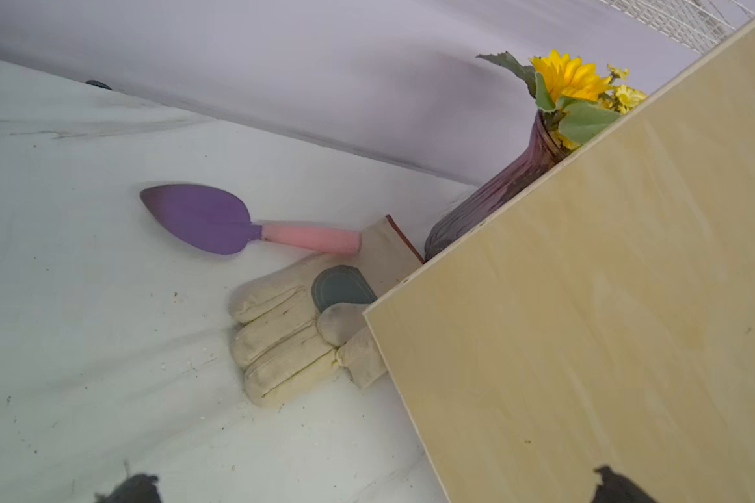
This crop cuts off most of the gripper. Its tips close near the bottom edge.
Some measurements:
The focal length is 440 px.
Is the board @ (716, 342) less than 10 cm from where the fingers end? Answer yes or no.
no
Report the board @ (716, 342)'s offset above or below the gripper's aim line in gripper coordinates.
down 3.7 cm
